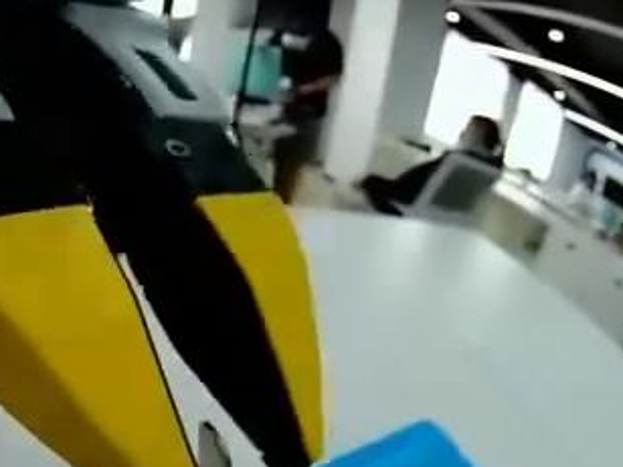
**I'm trying to figure out if point (458, 209) or point (565, 463) is closer to the camera. Which?**
Point (565, 463) is nearer the lens.

**Out of point (437, 15) and point (478, 265), which one is the farther away?**
Point (437, 15).

**is point (136, 47) further away than 7.9 in from cam**
No

